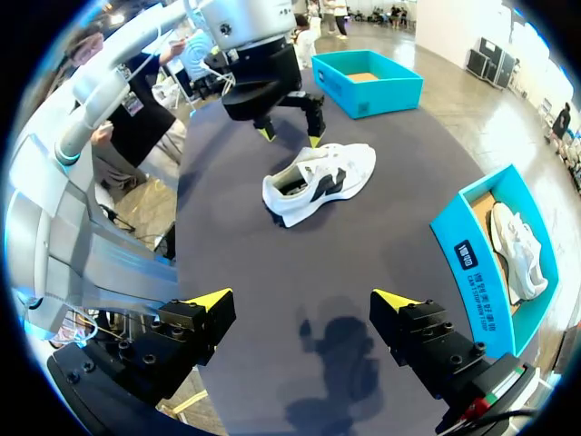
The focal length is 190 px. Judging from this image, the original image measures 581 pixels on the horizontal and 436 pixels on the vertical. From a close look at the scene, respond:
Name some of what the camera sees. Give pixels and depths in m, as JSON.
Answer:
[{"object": "shoe", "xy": [317, 182], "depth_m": 0.367}]

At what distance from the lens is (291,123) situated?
585 millimetres

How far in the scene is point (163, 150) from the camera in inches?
31.53

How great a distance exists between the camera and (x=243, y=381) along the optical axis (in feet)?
0.981

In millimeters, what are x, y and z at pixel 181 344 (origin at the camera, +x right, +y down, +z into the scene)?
(-46, 46, 51)

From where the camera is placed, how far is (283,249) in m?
0.413

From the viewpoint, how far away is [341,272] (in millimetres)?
373

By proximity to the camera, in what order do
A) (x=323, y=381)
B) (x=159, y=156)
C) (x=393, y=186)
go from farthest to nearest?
(x=159, y=156) > (x=393, y=186) > (x=323, y=381)

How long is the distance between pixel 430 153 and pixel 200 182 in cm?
73.1

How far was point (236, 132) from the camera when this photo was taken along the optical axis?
0.624 metres

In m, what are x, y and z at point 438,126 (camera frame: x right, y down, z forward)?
(0.487, -0.348, 0.496)

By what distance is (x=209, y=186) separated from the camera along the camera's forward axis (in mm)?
531

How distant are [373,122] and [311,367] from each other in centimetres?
69.4

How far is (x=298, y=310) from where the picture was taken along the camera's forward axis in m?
0.356

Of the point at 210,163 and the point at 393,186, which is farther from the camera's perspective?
the point at 210,163

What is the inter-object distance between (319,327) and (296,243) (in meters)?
0.184

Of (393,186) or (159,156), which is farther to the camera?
(159,156)

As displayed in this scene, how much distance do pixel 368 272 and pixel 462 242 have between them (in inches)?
8.15
